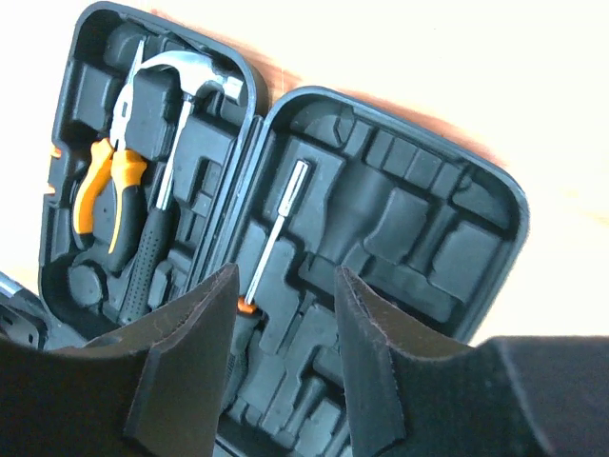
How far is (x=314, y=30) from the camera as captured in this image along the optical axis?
0.699 ft

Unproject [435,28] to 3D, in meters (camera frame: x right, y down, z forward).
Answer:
(0.069, -0.103, 0.191)

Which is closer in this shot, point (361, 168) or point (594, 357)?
point (594, 357)

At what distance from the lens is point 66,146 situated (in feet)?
0.864

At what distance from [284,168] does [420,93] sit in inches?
3.40

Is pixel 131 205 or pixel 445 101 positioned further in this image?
pixel 131 205

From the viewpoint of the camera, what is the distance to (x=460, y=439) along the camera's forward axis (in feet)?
0.146

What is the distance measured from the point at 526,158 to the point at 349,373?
0.491ft

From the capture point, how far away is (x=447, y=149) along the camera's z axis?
18.0 centimetres

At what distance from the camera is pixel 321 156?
214 millimetres

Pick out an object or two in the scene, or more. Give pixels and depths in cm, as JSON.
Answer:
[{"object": "hammer", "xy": [186, 71], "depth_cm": 22.5}, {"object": "case", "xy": [428, 228], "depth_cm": 19.4}]

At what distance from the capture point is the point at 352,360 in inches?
4.19

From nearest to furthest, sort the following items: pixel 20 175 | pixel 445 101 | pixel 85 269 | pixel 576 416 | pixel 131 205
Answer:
pixel 576 416, pixel 445 101, pixel 131 205, pixel 85 269, pixel 20 175

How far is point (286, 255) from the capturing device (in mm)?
224

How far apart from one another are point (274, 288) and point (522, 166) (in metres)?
0.155

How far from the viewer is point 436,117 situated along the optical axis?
19.9 cm

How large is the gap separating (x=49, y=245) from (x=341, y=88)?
10.30 inches

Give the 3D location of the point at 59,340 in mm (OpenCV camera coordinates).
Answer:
(-231, 109, 349)
